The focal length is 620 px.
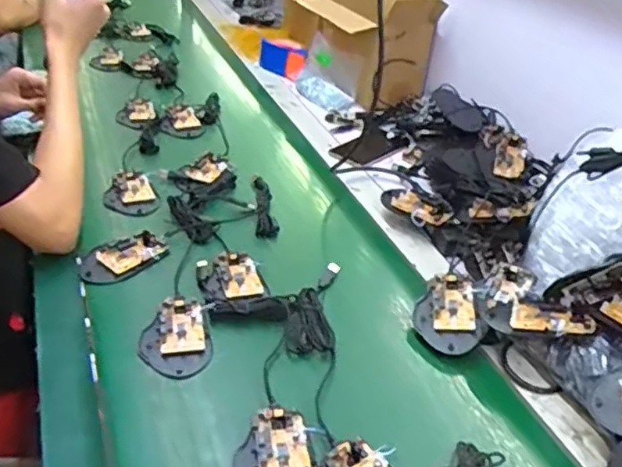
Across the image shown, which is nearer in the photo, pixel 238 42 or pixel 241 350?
pixel 241 350

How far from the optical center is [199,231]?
80.2 centimetres

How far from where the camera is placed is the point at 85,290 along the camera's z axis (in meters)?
0.71

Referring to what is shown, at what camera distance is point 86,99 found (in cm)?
117.0

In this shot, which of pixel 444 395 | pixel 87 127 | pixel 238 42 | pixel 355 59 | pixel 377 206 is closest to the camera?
pixel 444 395

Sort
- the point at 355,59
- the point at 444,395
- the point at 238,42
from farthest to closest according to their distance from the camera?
the point at 238,42 → the point at 355,59 → the point at 444,395

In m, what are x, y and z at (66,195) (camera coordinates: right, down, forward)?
(-0.286, -0.044, 0.726)

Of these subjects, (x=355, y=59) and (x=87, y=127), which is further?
(x=355, y=59)

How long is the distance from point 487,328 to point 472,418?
0.365ft

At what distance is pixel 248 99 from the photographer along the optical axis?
130.7cm

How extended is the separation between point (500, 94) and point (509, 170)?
0.28 metres

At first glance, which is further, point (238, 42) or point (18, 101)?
point (238, 42)

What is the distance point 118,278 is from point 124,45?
2.686 feet

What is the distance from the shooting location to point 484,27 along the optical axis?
113.4 centimetres

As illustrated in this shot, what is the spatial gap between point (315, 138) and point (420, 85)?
266 mm

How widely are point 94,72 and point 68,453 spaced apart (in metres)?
0.93

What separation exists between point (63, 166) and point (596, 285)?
0.60m

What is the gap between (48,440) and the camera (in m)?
0.55

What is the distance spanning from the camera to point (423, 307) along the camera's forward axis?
0.70 meters

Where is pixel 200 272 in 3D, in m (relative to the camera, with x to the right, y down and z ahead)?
(-0.131, 0.046, 0.739)

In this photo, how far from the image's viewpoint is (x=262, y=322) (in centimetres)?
67.5

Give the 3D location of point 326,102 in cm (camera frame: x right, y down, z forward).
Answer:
(2.9, -25.3, 119.7)

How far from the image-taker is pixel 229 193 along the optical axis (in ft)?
2.94
